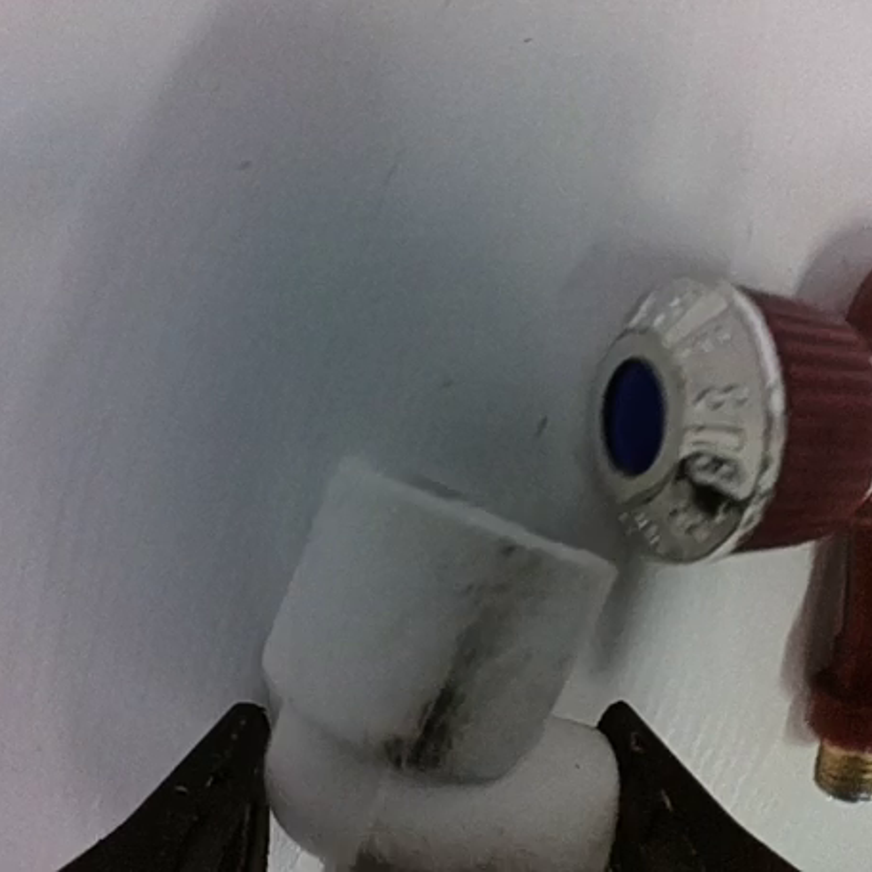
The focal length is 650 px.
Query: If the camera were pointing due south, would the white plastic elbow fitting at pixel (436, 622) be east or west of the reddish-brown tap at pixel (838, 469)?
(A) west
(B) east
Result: (B)
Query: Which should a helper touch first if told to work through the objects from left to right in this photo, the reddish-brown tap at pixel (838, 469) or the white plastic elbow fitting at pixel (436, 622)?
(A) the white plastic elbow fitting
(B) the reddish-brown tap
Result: (A)
